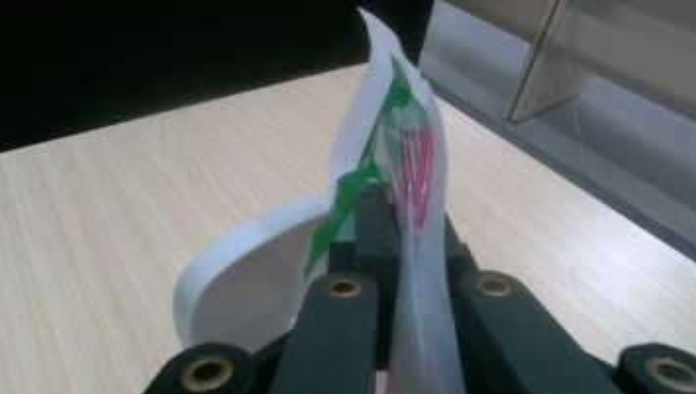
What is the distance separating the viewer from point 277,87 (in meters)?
0.543

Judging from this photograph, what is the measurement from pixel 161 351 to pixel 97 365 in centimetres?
3.9

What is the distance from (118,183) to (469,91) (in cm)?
187.0

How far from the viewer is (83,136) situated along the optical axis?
17.20 inches

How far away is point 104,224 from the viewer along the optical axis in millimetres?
356

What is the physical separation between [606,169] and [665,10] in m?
0.616

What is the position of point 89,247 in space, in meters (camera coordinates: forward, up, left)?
(0.338, -0.040, 0.205)

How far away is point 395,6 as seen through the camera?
122.6 centimetres

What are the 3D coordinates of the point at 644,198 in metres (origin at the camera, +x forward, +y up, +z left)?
(1.579, -0.007, -1.113)

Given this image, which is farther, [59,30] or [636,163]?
[636,163]

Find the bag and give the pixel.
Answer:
(406, 163)

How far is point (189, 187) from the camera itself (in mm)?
400

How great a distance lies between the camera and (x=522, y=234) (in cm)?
40.7

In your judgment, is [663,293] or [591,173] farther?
[591,173]

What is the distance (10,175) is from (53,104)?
31.6cm

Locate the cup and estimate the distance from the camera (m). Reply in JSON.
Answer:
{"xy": [246, 281], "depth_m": 0.140}

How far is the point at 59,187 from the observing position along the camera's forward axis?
382mm

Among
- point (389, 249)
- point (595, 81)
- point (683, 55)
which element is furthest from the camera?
point (595, 81)

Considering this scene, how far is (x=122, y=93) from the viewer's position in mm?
702
